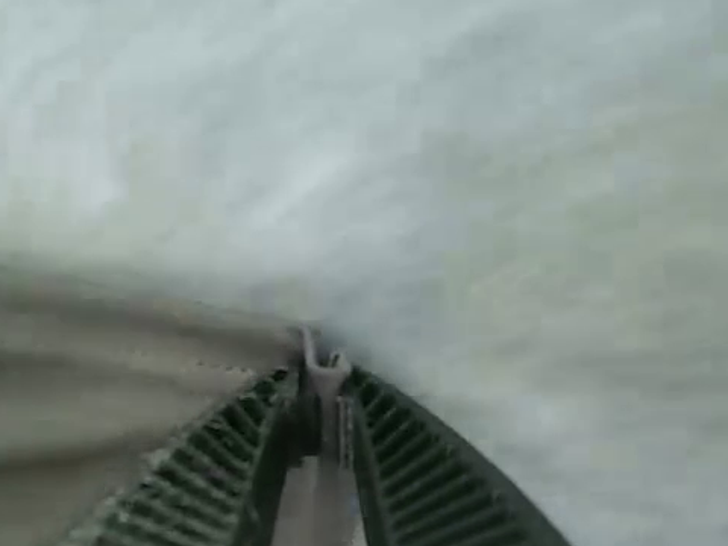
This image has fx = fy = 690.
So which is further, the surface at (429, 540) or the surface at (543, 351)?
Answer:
the surface at (543, 351)
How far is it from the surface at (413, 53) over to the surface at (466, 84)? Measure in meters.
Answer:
0.01 metres
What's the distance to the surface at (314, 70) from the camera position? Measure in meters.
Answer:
0.11 metres
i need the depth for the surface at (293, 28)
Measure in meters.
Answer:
0.11 metres
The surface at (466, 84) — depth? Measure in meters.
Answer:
0.11 metres
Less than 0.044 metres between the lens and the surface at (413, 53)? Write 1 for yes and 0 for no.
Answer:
0
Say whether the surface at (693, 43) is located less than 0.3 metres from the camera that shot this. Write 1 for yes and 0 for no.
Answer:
1
